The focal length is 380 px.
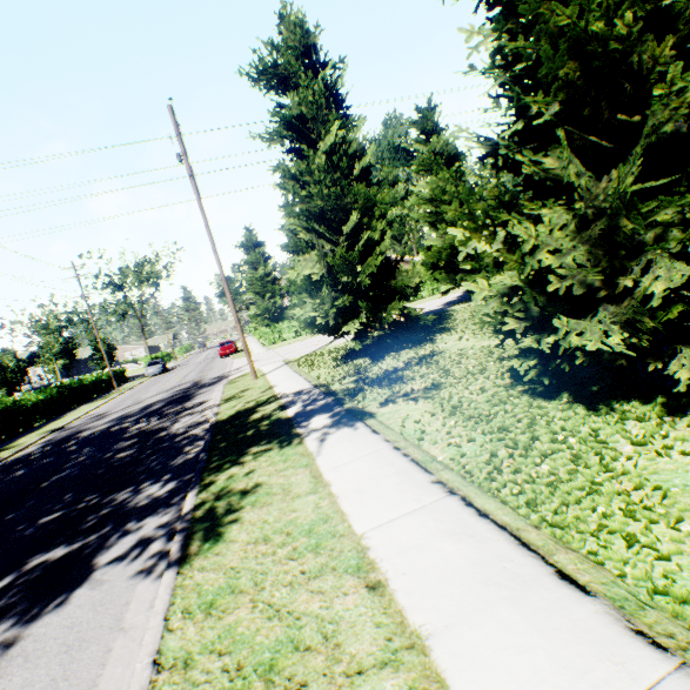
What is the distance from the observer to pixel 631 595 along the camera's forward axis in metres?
2.53

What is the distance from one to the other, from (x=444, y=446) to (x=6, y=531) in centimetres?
833

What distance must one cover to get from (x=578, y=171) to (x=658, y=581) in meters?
4.11

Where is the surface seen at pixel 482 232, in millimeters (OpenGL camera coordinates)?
(1952, 1612, -5370)

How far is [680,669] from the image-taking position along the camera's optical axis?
208 centimetres

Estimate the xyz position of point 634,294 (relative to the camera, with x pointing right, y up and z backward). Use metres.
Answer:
(3.24, 0.57, -4.28)

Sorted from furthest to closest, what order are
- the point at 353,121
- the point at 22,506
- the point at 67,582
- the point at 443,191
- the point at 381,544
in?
the point at 443,191 → the point at 353,121 → the point at 22,506 → the point at 67,582 → the point at 381,544

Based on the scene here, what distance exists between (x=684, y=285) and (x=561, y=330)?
136 cm

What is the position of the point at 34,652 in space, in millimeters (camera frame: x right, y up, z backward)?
(-3061, -3031, -3690)

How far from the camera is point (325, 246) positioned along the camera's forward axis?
1330cm

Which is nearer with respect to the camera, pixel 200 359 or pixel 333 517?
pixel 333 517

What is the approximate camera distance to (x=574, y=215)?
485 centimetres

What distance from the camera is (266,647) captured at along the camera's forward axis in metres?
2.90

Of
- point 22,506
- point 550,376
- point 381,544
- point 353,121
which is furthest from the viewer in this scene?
point 353,121

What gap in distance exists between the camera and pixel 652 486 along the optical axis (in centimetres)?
353

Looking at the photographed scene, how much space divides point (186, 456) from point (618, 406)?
837cm

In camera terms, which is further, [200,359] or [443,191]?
[200,359]

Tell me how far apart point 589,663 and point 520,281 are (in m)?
3.41

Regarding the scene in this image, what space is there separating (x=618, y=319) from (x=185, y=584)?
5461mm

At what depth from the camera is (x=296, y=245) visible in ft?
109

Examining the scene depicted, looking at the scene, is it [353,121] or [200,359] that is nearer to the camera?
[353,121]

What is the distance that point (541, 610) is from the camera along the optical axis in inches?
103

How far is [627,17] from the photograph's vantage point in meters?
3.47
